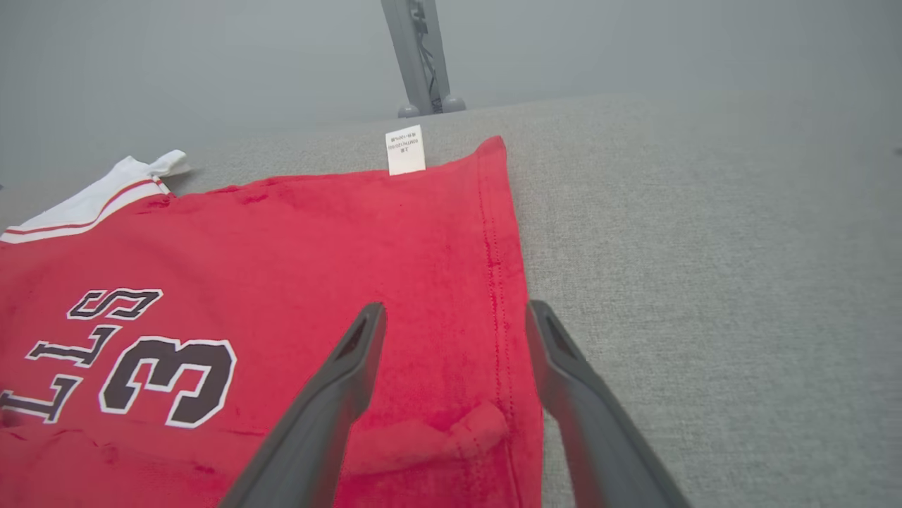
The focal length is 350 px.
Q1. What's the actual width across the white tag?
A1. About 2.4 centimeters

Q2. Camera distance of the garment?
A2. About 19.1 centimeters

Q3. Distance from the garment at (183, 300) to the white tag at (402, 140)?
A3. About 16.2 centimeters

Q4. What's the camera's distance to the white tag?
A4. About 23.1 centimeters

